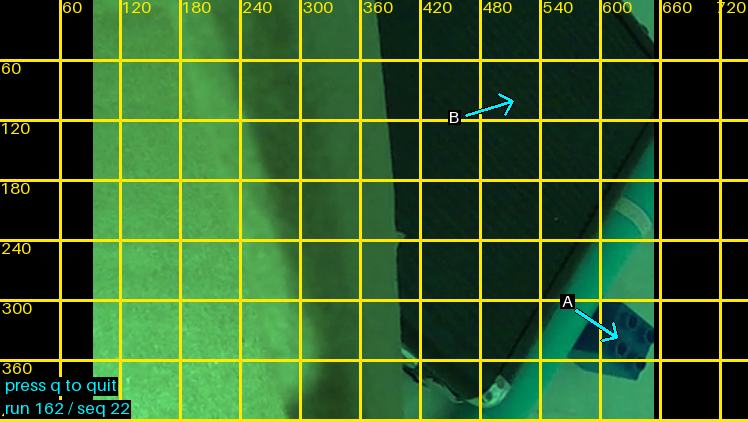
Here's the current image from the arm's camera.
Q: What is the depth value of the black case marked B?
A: 28.2 cm
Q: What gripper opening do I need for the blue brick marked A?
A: 3.8 cm
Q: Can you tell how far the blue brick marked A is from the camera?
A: 34.4 cm
